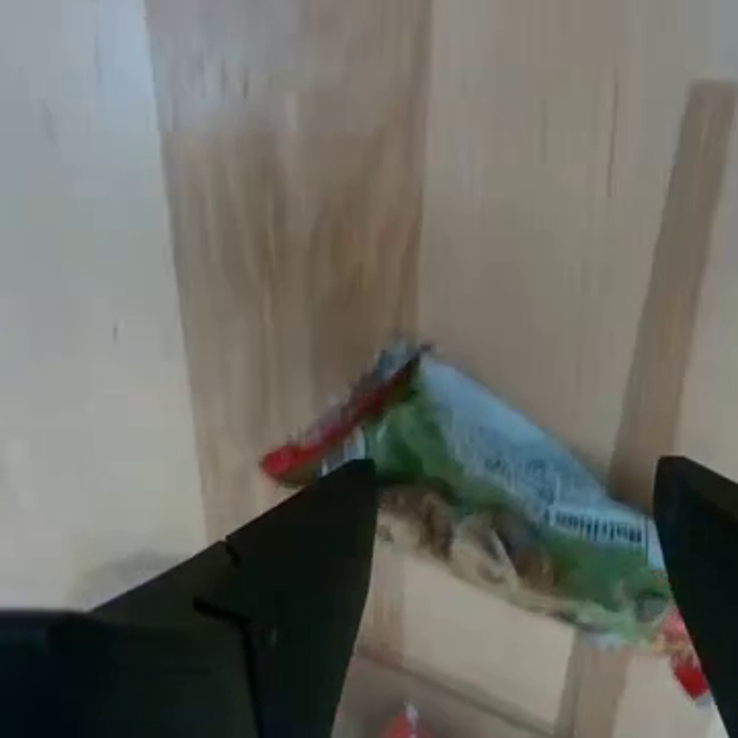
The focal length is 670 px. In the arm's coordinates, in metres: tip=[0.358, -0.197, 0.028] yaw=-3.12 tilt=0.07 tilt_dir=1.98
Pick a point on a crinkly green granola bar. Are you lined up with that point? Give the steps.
Crinkly green granola bar: pixel (497, 493)
Going straight down, the gripper lands at: (507, 420)
Gap right in the picture ≈ -0.002 m
Gap up in the picture ≈ -0.011 m
Picture right, in the arm's axes = (cos(yaw), sin(yaw)) = (cos(-3.12), sin(-3.12)) = (-1.000, -0.022)
Picture up, in the arm's axes = (-sin(yaw), cos(yaw)) = (0.022, -1.000)
Move = gap right * picture right + gap up * picture up = -0.002 * (-1.000, -0.022) + (-0.011) * (0.022, -1.000) = (0.002, 0.011) m
New position = tip + move = (0.358, -0.197) + (0.002, 0.011) = (0.360, -0.186) m
Distance to move = sqrt(0.002^2 + 0.011^2) = 0.011 m
Lined up (within 0.02 m)? 0.011 < 0.02, so yes
